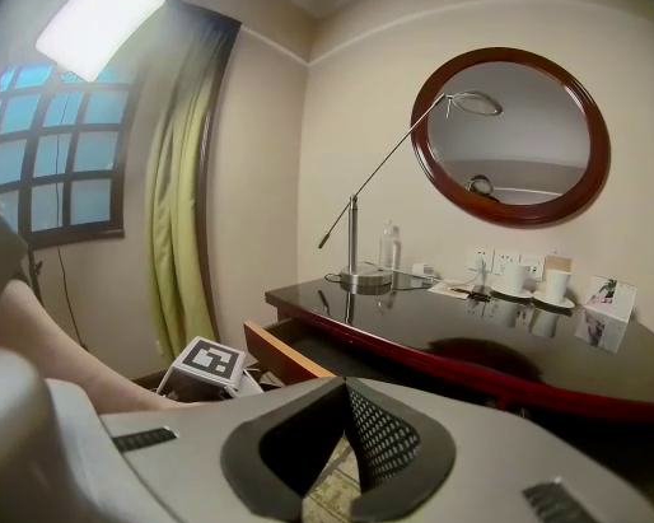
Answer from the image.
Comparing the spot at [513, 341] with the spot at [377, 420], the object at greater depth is the spot at [513, 341].
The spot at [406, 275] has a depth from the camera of 29.2 inches.
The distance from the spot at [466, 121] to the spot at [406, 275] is 27.2 inches.
